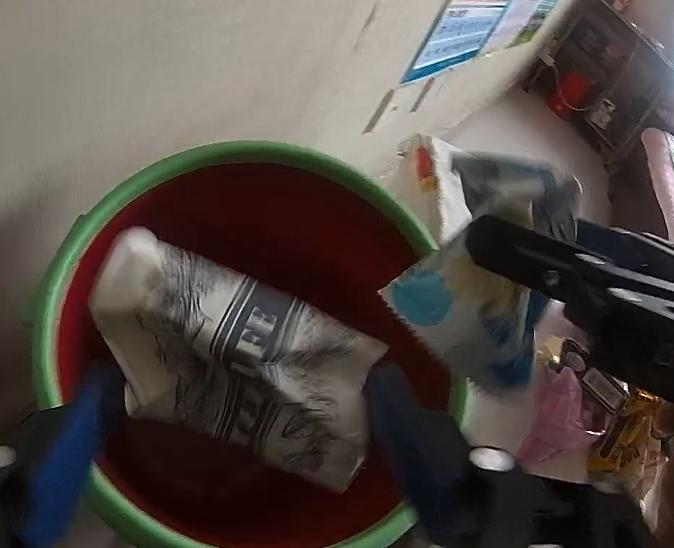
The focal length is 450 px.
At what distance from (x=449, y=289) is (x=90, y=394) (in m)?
0.123

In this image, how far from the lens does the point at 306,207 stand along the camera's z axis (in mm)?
302

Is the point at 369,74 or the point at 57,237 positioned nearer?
the point at 57,237

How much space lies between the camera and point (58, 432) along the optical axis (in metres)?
0.071

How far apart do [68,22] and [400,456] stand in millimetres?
221

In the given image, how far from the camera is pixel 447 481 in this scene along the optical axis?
7.5 centimetres

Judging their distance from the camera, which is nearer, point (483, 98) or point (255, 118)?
point (255, 118)

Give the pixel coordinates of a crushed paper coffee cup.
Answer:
(244, 351)

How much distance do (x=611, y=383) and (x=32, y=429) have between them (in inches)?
13.44

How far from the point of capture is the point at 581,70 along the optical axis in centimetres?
204.3

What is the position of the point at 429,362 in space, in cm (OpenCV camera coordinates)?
(6.2, 5.7, 28.2)

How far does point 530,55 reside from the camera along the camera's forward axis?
169.3 centimetres

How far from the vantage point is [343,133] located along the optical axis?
1.950ft

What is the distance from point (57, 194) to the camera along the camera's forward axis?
24.2cm

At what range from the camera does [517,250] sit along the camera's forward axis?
13.9 centimetres

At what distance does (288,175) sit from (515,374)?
188 mm

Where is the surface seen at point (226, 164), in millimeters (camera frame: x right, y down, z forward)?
(-68, -68, 265)

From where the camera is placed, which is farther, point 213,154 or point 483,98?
point 483,98
